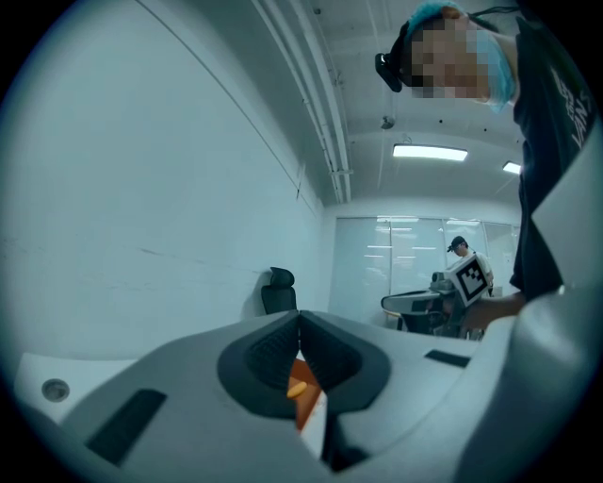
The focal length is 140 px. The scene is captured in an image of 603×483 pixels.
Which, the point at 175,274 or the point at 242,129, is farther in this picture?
the point at 242,129

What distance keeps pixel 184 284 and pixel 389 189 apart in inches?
135.90

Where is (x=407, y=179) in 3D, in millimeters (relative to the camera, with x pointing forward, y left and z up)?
(2521, -2312, 1346)

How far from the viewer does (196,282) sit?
0.629 m

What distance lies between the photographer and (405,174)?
2557mm

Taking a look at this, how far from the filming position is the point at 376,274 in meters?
2.328

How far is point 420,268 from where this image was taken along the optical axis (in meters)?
2.063

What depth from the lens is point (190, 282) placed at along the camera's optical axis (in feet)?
1.966

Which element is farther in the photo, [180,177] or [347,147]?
[347,147]

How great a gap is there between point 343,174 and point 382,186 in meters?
1.292

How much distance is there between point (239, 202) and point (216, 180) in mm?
219

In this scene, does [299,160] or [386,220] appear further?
[386,220]

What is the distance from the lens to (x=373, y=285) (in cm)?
229.2

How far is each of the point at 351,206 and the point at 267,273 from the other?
2324 mm

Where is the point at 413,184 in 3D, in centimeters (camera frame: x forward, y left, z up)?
(245.5, -239.5, 122.3)

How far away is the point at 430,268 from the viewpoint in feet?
6.545

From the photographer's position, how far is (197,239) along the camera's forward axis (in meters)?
0.642

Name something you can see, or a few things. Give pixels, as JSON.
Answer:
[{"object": "screwdriver handle", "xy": [295, 387]}]
